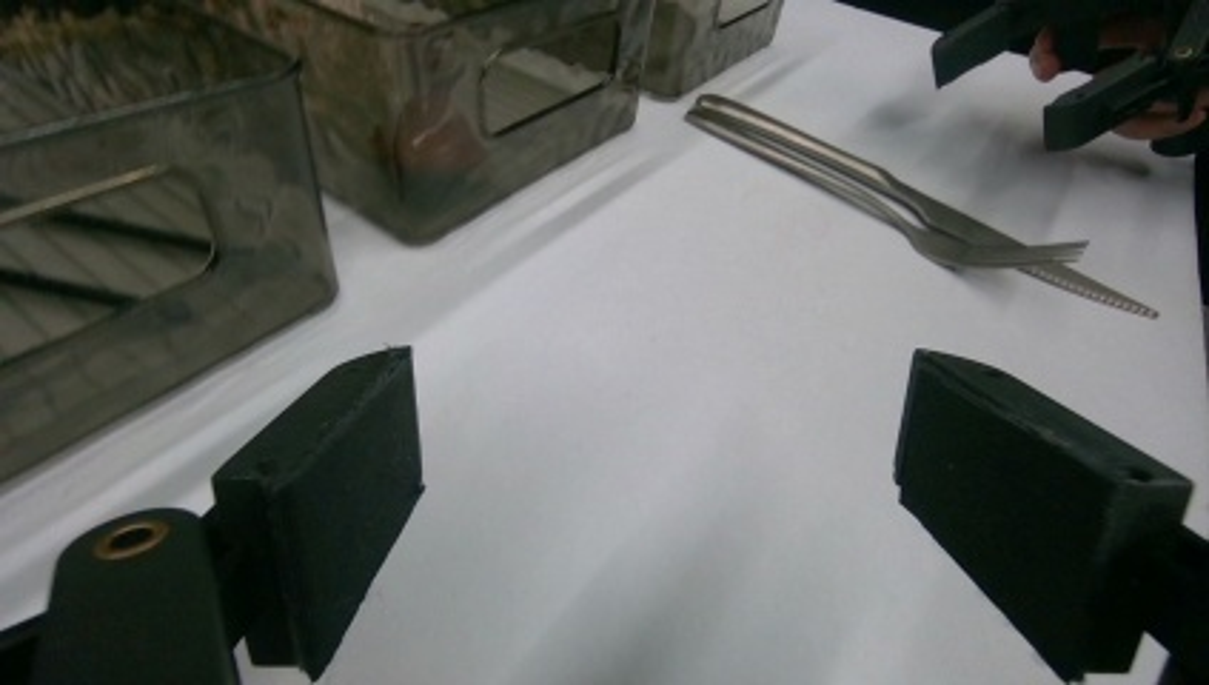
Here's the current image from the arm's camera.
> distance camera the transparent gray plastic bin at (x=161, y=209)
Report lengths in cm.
22.4 centimetres
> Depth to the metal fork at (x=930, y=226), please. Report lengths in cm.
28.2 centimetres
